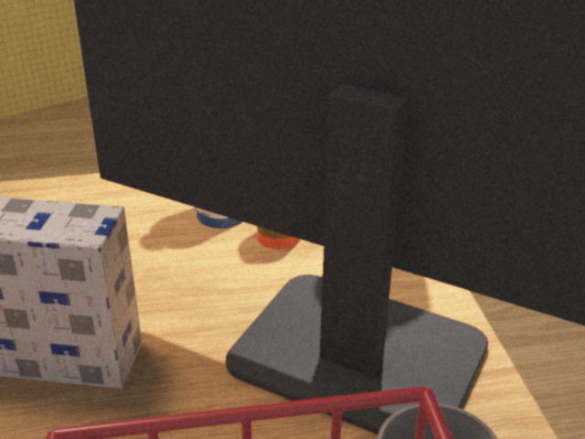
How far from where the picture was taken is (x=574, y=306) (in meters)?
0.615

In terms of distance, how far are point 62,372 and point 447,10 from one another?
462 millimetres

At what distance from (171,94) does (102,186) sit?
1.160 feet

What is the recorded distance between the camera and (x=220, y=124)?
0.694 m

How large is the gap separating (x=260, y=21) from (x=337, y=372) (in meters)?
0.324

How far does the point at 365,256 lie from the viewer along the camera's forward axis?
0.655 m

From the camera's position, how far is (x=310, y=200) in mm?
688

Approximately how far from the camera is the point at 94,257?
0.639m

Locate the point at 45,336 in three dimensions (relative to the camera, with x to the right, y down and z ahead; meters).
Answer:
(-0.220, 0.104, 0.696)

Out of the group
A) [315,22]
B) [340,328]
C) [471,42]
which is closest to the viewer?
[471,42]

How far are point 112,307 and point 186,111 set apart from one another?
186 millimetres

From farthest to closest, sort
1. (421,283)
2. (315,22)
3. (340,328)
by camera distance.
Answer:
(421,283), (340,328), (315,22)

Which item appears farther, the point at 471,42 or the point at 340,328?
the point at 340,328

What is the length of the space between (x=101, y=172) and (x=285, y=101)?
24.7 centimetres

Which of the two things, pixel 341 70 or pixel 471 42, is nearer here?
pixel 471 42

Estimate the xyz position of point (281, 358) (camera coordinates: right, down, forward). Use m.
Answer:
(-0.011, 0.131, 0.742)

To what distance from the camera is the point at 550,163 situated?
566 millimetres

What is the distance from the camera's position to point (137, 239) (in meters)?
0.922

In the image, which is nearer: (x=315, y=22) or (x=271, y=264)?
(x=315, y=22)

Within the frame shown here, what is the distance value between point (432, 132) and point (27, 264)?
348mm

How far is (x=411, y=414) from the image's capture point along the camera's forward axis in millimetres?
583

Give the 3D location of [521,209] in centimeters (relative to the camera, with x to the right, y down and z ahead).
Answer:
(17.4, -0.7, 59.5)

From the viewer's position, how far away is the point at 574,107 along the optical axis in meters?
0.537
